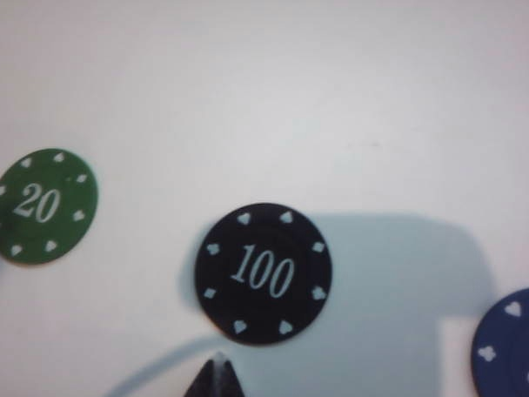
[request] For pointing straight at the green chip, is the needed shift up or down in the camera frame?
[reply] up
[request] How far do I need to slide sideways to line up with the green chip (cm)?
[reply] 6.1 left
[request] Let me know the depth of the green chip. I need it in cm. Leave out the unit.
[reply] 12.9
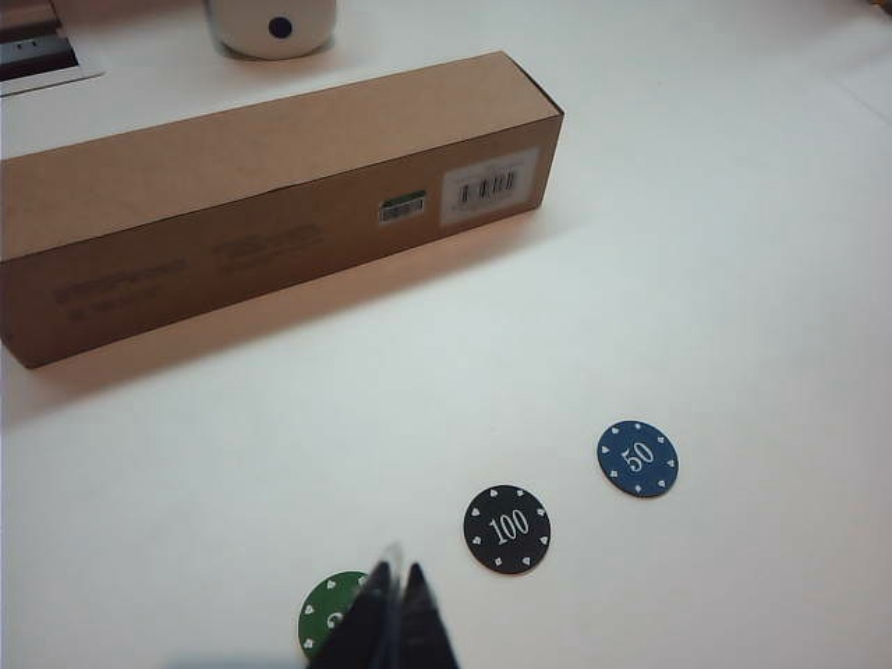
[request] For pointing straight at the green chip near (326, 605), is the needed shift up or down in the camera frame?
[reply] down
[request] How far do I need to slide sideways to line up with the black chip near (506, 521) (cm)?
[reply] 2.9 right
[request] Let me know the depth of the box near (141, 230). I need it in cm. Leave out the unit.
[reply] 27.4
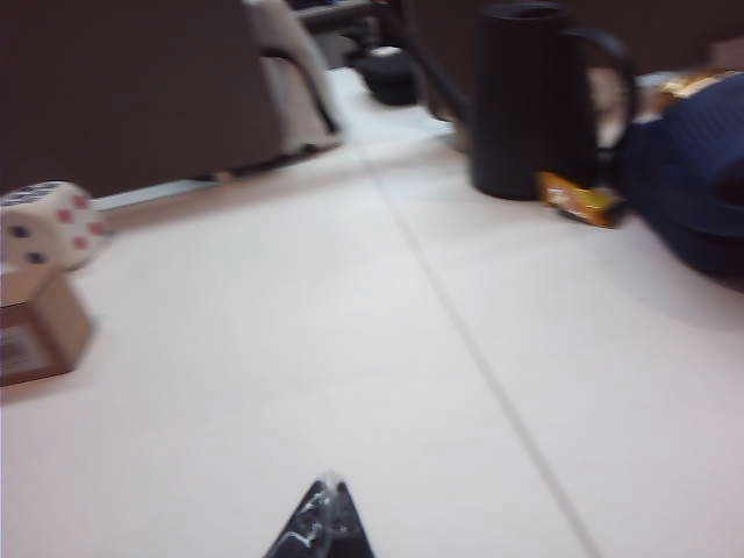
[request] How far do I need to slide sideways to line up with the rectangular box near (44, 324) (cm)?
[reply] 24.8 left
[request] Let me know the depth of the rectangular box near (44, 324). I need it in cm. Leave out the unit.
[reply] 40.0
